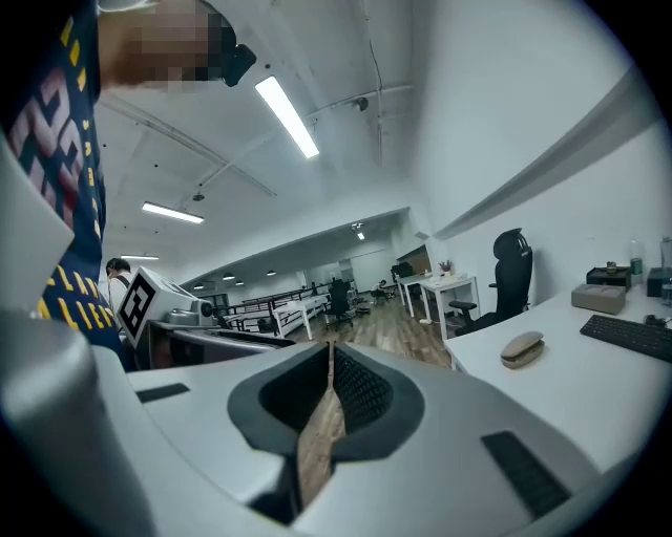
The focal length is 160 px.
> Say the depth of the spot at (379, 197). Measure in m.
2.98 m
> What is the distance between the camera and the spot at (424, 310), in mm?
3136 mm
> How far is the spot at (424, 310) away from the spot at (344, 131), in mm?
3719 mm
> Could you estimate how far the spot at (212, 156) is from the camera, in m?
1.80 m
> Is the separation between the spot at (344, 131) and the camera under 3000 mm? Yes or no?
yes
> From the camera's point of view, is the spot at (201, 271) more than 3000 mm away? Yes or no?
yes
